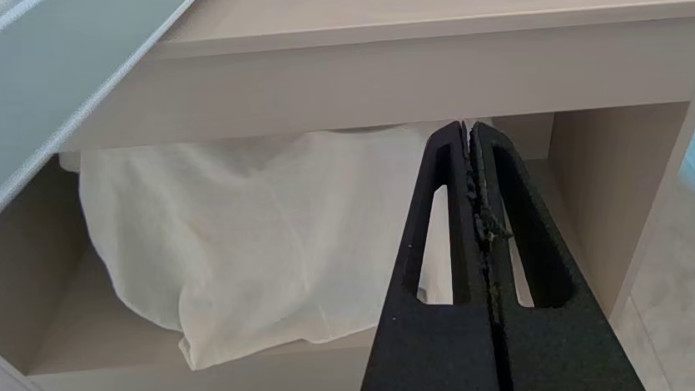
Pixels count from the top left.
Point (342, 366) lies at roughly 79.6 cm from the camera.
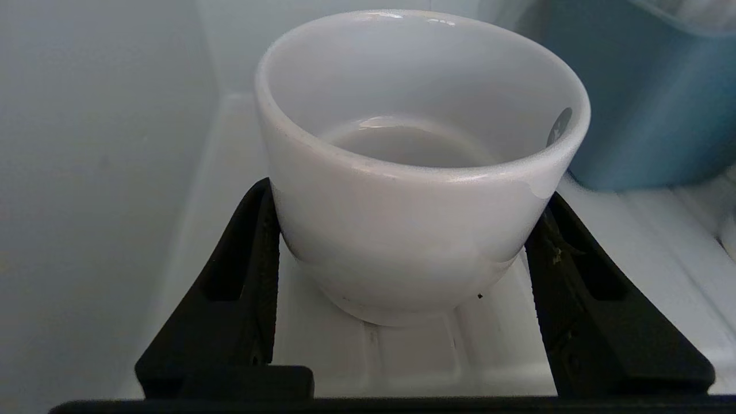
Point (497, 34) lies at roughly 11.1 cm from the camera.
